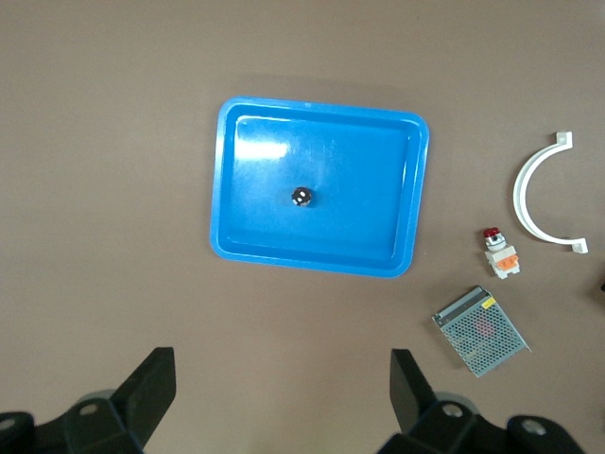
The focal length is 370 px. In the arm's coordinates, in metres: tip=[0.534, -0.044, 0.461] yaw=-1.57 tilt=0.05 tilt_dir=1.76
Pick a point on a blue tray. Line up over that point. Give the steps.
Blue tray: at (317, 264)
Spot straight below the gripper: (311, 241)
Offset right in the image ~ 0.008 m
Offset up in the image ~ -0.036 m
Image right, in the arm's axes = (cos(yaw), sin(yaw)) = (cos(-1.57), sin(-1.57)) = (0.001, -1.000)
Image up, in the arm's axes = (-sin(yaw), cos(yaw)) = (1.000, 0.001)
Move = offset right * image right + offset up * image up = 0.008 * (0.001, -1.000) + (-0.036) * (1.000, 0.001) = (-0.036, -0.008) m
Goal = tip + move = (0.534, -0.044) + (-0.036, -0.008) = (0.498, -0.052) m
Distance to move = sqrt((-0.036)**2 + (-0.008)**2) = 0.037 m
Lined up before moving (within 0.02 m)? 0.037 >= 0.02, so no
